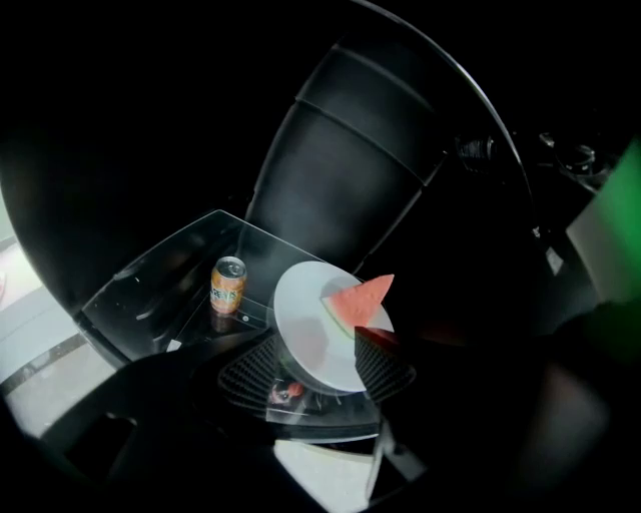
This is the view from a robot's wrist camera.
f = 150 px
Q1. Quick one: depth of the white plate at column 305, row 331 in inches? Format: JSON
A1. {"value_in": 4.3}

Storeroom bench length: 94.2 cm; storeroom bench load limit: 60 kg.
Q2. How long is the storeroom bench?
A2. The storeroom bench is 94.2 cm long.

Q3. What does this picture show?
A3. A gripper's view of a white plate with a watermelon wedge, near an orange drink can on a clear tray or shelf in a dark setting.

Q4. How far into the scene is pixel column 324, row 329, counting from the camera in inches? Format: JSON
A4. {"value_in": 4.6}

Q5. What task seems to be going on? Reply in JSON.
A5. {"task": "handling a white plate with a watermelon wedge using a gripper"}

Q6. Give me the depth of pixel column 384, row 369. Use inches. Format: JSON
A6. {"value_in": 2.4}

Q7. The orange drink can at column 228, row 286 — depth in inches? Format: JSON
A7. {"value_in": 9.4}

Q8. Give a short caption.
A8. Gripper at a plate of watermelon

